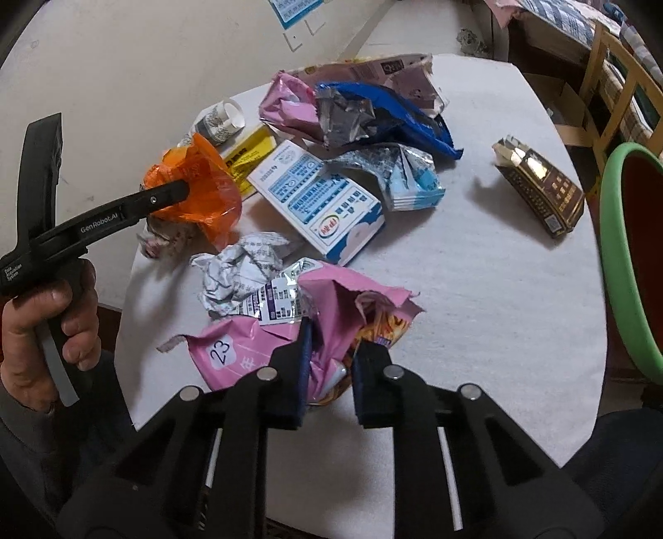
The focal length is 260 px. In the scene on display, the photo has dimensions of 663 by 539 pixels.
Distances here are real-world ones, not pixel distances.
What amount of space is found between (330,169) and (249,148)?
0.328ft

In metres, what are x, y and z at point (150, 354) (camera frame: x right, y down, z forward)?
(-0.208, 0.109, 0.227)

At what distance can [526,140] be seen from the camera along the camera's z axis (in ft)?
0.55

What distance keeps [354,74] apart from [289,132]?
8.6cm

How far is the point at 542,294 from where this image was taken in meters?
0.13

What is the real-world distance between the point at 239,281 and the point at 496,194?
0.20 metres

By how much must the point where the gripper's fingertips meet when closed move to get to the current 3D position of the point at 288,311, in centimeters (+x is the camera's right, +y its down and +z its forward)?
(-2.3, -0.9, 0.2)

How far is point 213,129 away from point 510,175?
319mm

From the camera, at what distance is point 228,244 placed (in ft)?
0.76

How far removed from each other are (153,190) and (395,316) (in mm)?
182

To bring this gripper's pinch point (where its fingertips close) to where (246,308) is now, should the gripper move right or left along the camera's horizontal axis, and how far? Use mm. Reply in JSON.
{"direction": "left", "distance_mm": 48}

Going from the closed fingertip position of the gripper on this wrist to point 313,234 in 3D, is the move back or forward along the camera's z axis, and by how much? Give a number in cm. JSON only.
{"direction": "forward", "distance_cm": 3.2}

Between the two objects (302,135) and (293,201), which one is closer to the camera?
(293,201)

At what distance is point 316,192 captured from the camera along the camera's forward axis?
172mm

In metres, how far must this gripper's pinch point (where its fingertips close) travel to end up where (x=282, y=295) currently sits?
0.03

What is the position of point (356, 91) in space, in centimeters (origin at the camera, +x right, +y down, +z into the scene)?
(1.8, -10.9, 13.8)

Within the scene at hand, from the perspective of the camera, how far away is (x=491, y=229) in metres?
0.16

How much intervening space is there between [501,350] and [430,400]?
4.33 inches

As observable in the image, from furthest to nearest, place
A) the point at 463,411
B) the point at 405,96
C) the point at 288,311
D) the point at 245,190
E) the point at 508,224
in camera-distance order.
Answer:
the point at 245,190, the point at 405,96, the point at 508,224, the point at 288,311, the point at 463,411

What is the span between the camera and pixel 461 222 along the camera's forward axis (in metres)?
0.17

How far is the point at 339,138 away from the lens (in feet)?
0.58

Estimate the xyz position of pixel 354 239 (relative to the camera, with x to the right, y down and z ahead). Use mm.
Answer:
(16, -14, 164)

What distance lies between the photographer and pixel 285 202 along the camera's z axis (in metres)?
0.18

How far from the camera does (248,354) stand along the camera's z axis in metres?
0.12

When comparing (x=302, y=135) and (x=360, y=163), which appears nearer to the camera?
(x=360, y=163)

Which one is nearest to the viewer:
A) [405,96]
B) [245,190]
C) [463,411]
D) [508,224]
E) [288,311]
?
[463,411]
